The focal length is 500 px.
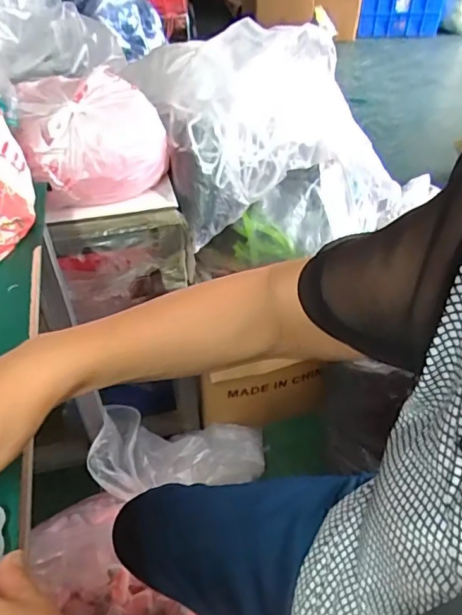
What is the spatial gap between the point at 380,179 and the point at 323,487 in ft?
2.627

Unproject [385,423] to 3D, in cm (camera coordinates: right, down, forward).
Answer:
(31.8, 24.1, 101.7)

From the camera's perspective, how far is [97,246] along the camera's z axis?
77.0cm

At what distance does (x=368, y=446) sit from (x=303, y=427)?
0.236 meters

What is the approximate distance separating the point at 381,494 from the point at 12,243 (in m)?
0.446

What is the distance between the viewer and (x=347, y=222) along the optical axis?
3.309 ft

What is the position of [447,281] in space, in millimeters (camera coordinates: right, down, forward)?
(121, -14, 283)

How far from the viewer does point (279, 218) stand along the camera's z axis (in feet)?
2.902

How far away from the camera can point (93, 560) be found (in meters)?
0.753

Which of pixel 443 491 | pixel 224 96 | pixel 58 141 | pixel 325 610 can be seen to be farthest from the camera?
pixel 224 96

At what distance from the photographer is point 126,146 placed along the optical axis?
2.311ft

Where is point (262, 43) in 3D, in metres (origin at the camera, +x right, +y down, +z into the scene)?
(0.052, -0.432, 0.865)

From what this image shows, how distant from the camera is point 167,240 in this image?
0.791 metres

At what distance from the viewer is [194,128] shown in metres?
0.795

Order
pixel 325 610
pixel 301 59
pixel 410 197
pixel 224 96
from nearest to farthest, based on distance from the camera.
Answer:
1. pixel 325 610
2. pixel 224 96
3. pixel 301 59
4. pixel 410 197

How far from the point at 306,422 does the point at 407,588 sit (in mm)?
984

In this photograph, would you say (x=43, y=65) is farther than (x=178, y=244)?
Yes

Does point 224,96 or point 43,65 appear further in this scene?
point 43,65

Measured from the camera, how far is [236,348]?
38.2 cm

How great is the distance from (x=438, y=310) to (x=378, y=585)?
0.565 ft

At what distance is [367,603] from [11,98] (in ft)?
2.521

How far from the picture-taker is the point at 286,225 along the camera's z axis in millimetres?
885

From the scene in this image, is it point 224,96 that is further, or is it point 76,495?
point 76,495
